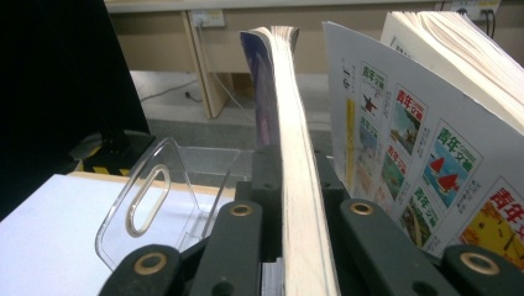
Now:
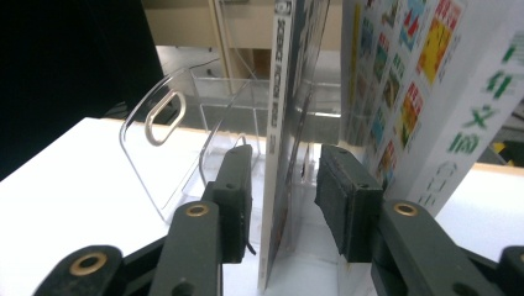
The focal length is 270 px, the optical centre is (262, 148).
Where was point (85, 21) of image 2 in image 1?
[54, 51]
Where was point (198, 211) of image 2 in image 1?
on the gripper
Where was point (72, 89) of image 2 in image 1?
[40, 122]
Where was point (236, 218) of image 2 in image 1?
on the gripper
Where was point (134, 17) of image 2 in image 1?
[106, 47]
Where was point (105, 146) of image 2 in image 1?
[78, 211]
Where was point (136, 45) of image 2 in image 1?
[110, 74]
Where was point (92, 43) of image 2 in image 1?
[61, 73]
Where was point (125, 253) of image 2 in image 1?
out of view
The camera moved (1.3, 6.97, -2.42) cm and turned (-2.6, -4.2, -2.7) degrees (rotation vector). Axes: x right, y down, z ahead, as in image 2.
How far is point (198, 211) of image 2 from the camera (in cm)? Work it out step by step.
Same point in image 1: it moves with the camera, so can't triangulate
Depth ≈ 6.8 cm
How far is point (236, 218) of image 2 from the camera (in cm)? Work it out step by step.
Same point in image 1: it moves with the camera, so can't triangulate
Depth ≈ 7.4 cm
